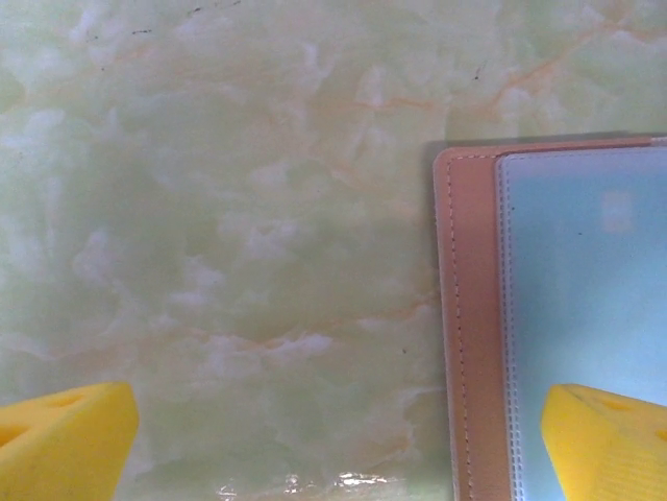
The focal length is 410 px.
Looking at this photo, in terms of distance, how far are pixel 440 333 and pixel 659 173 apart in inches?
2.84

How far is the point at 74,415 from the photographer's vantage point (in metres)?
0.072

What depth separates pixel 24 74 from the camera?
11.7 cm

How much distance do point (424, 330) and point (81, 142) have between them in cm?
11.1

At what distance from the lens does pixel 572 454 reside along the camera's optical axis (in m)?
0.082

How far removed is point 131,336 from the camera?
11.5 cm

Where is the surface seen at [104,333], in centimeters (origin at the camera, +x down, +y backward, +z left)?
(2.4, -11.5, 6.5)

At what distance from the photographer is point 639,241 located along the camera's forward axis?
10.7 cm

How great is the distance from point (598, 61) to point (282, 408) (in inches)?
5.26

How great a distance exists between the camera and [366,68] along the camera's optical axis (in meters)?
0.117

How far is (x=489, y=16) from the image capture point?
11.7 centimetres

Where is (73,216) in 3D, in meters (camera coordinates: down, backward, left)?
(-0.010, -0.116, 0.074)

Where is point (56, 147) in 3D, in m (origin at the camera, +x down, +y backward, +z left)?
(-0.029, -0.117, 0.080)

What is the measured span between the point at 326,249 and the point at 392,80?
0.170 ft

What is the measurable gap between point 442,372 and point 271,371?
0.157 feet

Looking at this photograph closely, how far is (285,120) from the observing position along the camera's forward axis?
11.6cm

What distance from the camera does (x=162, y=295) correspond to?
11.5cm

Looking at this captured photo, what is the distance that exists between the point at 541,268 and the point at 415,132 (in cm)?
5.0
